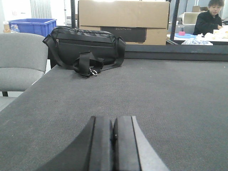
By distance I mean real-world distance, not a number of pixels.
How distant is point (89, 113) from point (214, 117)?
29.1cm

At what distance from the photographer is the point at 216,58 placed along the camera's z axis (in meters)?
0.91

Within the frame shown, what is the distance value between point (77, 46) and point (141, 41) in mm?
346

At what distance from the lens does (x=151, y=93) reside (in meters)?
0.53

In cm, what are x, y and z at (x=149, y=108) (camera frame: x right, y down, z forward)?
(9.8, 7.7, 44.0)

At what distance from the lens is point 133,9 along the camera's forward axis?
86.5 cm

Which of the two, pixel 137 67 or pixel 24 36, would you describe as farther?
pixel 24 36

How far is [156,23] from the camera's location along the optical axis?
88.3 cm

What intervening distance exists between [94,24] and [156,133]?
0.68 m

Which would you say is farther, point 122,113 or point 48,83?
point 48,83

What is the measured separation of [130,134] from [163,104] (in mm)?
397

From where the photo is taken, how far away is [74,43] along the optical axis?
755 mm

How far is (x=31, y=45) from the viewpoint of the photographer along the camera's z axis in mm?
1130

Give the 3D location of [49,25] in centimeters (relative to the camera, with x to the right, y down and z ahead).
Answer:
(-50.7, -44.1, 148.6)

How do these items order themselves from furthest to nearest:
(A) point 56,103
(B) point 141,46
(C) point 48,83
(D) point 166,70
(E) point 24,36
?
(E) point 24,36, (B) point 141,46, (D) point 166,70, (C) point 48,83, (A) point 56,103

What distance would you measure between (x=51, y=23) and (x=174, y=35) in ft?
3.86

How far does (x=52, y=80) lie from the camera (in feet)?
2.05

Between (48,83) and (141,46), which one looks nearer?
(48,83)

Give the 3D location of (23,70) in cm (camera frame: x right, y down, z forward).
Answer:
(-56.0, -4.7, 114.8)

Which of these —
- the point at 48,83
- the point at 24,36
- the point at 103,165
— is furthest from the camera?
the point at 24,36

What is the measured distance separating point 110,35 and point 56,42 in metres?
0.24

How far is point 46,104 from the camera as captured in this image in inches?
18.08

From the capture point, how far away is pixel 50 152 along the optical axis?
306mm
